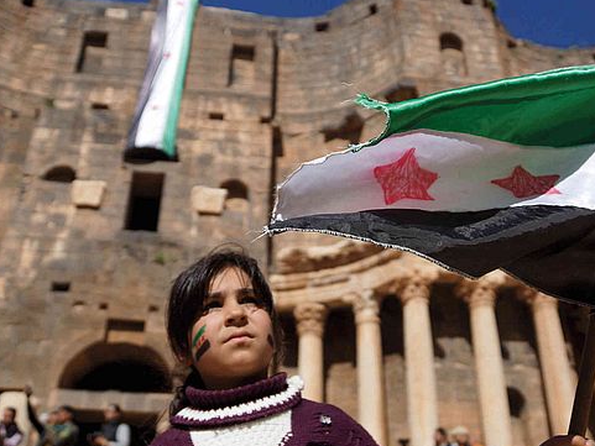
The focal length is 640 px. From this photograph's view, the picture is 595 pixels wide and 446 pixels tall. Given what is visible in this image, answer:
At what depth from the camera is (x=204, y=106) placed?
65.9ft

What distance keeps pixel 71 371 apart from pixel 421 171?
44.3 ft

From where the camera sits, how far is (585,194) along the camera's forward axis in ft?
10.5

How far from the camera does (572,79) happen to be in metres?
3.38

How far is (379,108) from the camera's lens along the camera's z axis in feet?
11.0

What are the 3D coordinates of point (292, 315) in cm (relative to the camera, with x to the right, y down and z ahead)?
(-12, 240, 1673)

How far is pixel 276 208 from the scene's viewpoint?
11.4 feet

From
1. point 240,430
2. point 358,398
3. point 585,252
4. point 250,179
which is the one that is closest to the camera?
point 240,430

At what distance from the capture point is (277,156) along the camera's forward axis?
69.1 ft

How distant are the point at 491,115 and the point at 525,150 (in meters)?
0.27

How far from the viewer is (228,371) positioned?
2735 mm

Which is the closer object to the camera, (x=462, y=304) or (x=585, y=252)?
(x=585, y=252)

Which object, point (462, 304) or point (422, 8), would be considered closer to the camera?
point (462, 304)

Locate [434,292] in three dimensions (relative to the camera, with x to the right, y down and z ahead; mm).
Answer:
(3479, 1754, 16158)

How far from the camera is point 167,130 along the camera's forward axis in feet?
60.9

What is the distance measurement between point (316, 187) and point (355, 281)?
12.5 metres

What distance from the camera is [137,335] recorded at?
50.7ft

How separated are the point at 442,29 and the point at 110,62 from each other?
1117 centimetres

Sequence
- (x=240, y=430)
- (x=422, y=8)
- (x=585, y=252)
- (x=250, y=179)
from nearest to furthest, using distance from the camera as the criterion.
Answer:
(x=240, y=430) → (x=585, y=252) → (x=250, y=179) → (x=422, y=8)

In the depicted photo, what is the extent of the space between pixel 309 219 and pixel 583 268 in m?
1.38

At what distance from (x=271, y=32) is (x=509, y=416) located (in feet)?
53.2

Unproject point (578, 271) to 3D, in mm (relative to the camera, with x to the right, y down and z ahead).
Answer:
(1344, 231, 3016)

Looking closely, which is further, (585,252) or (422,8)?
(422,8)
